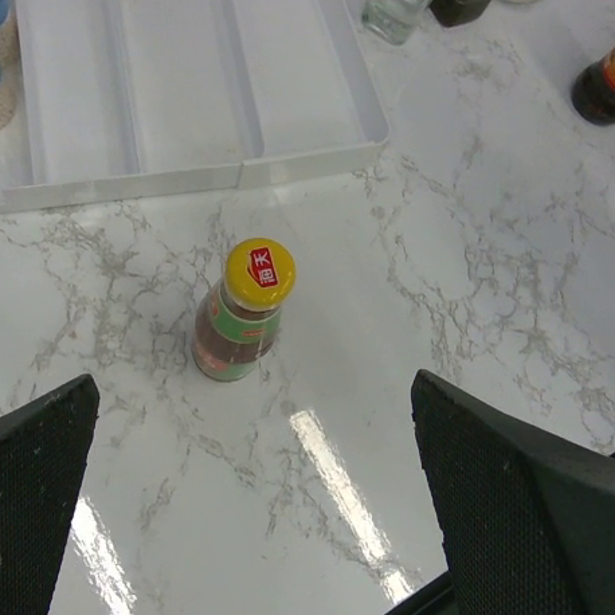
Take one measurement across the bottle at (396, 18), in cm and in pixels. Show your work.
Actual size ≈ 5.4 cm
Endpoints: (363, 18), (419, 18)
Size in pixels = 419 - 363 = 56 px
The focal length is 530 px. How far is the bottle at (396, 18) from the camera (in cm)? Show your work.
Distance from the camera = focal length · actual size / size in pixels = 530 · 5.4 / 56 = 51.1 cm
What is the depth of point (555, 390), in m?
0.456
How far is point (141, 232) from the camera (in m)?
0.436
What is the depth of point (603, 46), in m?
0.568
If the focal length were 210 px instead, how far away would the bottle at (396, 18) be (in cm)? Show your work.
Distance from the camera = focal length · actual size / size in pixels = 210 · 5.4 / 56 = 20.2 cm
